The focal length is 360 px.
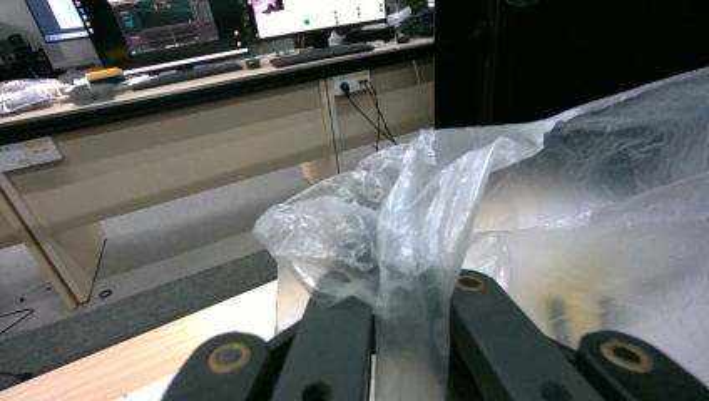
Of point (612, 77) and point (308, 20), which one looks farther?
point (308, 20)

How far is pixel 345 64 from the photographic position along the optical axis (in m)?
1.054

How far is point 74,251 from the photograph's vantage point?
1479 mm

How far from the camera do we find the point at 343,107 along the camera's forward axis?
159.2 cm

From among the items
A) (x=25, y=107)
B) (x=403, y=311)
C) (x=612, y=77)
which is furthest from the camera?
(x=25, y=107)

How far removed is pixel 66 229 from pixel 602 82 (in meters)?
1.863

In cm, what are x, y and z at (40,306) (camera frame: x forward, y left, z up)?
(147.2, 128.1, -43.2)

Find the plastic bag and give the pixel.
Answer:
(402, 226)

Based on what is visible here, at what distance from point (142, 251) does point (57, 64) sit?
3117 millimetres

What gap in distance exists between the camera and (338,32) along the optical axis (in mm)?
1714

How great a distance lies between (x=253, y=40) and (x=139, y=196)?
0.832 m

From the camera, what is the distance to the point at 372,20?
5.479 feet

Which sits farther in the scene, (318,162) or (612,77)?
(318,162)

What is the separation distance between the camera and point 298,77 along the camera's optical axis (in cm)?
98.1

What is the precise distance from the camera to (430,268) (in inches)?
2.86

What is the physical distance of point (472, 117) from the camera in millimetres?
1390

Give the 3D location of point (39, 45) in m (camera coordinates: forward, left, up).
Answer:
(3.466, 3.026, 1.493)

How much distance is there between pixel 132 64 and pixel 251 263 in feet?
3.220
